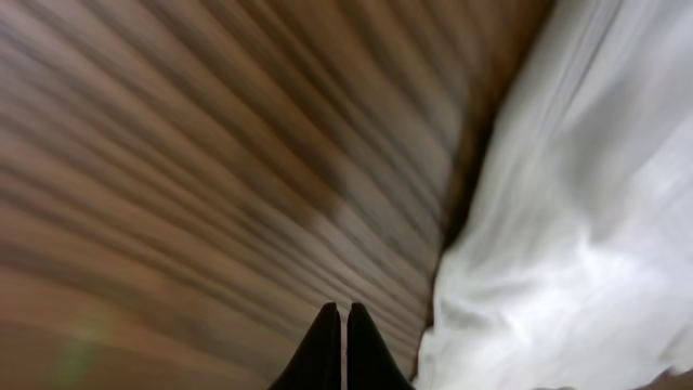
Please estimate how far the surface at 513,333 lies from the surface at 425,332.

Somewhere around 43 mm.

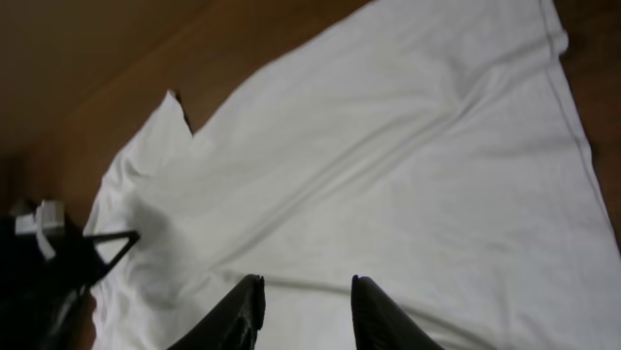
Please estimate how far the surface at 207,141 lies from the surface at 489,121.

Somewhere around 341 mm.

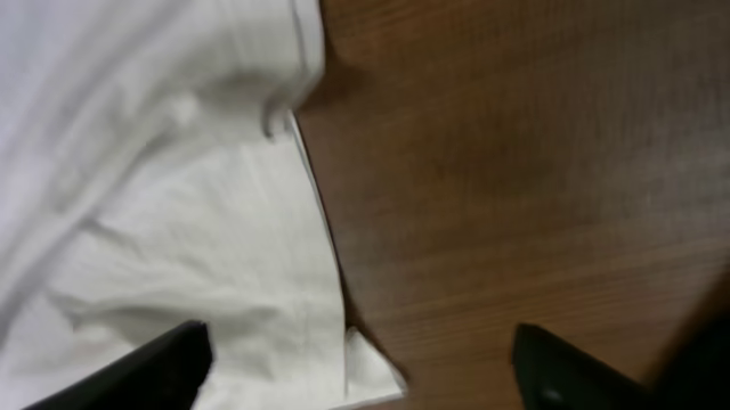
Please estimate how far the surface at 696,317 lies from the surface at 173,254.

Somewhere around 254 mm.

